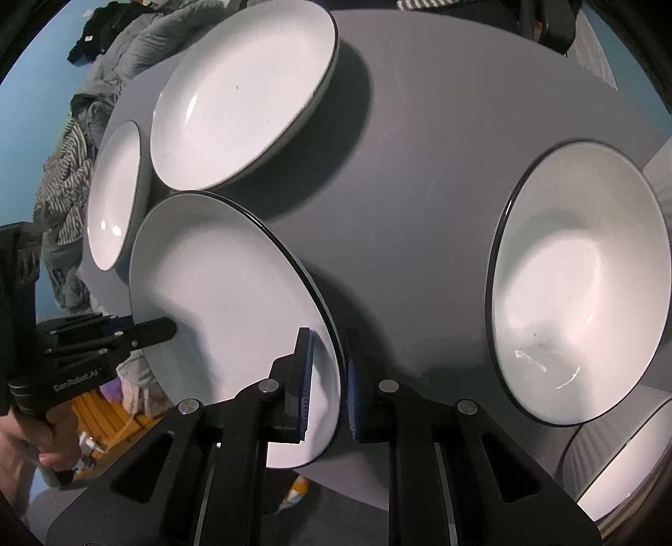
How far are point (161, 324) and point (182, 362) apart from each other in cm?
3.4

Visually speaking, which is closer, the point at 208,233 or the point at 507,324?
the point at 507,324

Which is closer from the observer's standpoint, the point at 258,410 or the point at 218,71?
the point at 258,410

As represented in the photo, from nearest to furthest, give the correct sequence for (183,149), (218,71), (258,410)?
(258,410) → (218,71) → (183,149)

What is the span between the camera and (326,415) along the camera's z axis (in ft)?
0.366

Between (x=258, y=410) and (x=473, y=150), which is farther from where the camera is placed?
(x=473, y=150)

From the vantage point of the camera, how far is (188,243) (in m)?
0.136

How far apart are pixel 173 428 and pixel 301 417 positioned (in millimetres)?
38

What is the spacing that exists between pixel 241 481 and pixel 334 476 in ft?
0.548

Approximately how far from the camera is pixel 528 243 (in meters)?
0.104

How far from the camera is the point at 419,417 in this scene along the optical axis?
0.202 feet

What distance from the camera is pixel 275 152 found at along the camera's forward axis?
0.461ft

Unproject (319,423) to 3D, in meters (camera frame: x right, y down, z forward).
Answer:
(-0.003, 0.075, 0.113)

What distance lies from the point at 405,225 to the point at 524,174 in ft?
0.250

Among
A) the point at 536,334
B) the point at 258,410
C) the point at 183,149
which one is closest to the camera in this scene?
the point at 258,410

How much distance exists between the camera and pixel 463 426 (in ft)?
0.186

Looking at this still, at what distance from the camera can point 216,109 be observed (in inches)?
6.54

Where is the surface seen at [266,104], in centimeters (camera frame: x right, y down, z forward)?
(-4.1, -11.7, 14.8)

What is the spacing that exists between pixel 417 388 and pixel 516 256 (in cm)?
9.2

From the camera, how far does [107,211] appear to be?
25.1 cm

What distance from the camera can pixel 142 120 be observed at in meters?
0.229

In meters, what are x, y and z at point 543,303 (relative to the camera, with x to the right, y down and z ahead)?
(0.114, 0.016, 0.100)

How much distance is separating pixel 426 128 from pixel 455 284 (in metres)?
0.087
